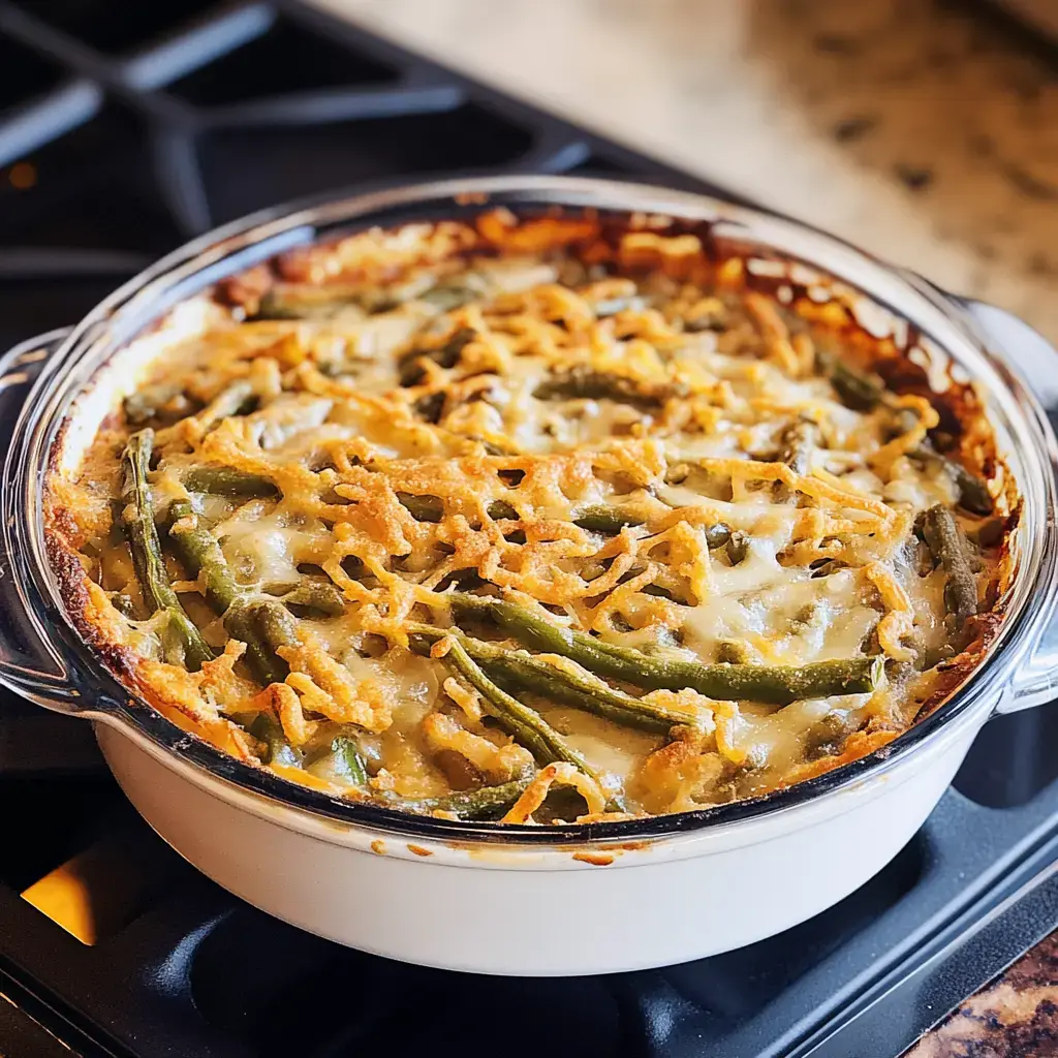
the green bean near 674,668 longest dimension	8.8 centimetres.
distance camera to the green bean near 674,668	44.2 centimetres.
